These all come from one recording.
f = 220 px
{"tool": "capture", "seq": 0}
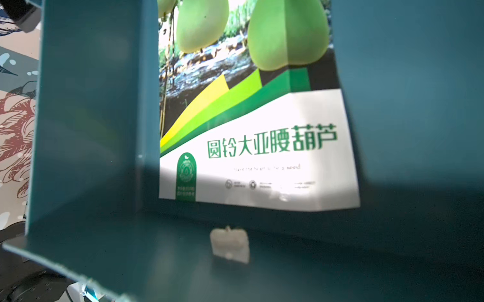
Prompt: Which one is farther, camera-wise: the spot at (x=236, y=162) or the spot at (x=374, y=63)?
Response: The spot at (x=236, y=162).

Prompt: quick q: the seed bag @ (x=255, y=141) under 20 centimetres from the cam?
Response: Yes.

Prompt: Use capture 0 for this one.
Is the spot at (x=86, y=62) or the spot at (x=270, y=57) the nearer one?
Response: The spot at (x=270, y=57).

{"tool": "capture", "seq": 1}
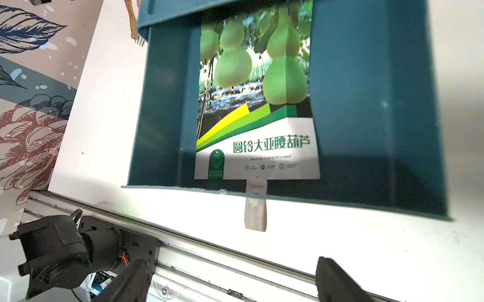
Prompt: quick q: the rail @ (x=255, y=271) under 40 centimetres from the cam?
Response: Yes.

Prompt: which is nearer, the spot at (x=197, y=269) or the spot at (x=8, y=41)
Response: The spot at (x=197, y=269).

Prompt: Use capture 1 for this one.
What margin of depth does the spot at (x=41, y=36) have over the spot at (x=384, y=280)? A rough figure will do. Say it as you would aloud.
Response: Twenty-three centimetres.

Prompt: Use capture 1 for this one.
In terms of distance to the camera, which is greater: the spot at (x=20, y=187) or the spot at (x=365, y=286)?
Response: The spot at (x=20, y=187).

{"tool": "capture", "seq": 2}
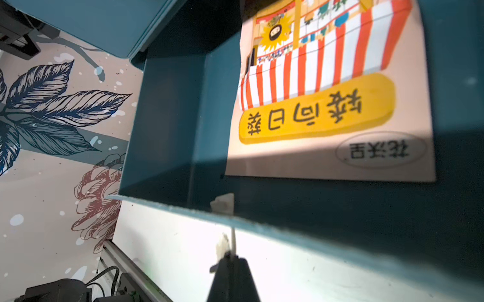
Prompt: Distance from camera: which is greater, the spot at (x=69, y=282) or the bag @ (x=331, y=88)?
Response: The spot at (x=69, y=282).

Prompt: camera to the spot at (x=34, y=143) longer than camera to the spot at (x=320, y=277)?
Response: Yes.

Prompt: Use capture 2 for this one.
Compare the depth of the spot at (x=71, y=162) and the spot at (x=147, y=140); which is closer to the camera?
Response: The spot at (x=147, y=140).

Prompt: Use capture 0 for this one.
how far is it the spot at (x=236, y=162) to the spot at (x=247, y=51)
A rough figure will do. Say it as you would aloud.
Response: Five centimetres.

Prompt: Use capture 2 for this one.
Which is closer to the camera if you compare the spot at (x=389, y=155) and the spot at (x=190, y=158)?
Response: The spot at (x=389, y=155).

